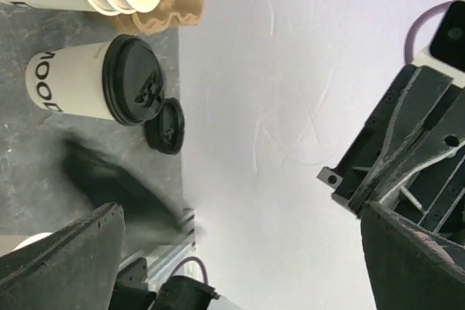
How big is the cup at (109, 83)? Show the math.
Physical span ≈ 13.6 cm
Opposite edges: (32, 100), (163, 72)
Span in pixels = √((163 − 32)² + (100 − 72)²) = 134 px
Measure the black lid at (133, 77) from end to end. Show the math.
Physical span ≈ 8.4 cm
Opposite edges: (133, 36), (133, 124)
Span in pixels = 124 − 36 = 88 px
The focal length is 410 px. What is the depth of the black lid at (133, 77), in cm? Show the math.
Distance from the camera = focal length × physical span ÷ span in pixels = 410 × 8.4 ÷ 88 = 39.1 cm
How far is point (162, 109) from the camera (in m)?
0.65
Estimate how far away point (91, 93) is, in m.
0.38
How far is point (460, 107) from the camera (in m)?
0.24
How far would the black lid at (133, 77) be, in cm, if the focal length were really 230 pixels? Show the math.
Distance from the camera = focal length × physical span ÷ span in pixels = 230 × 8.4 ÷ 88 = 22.0 cm
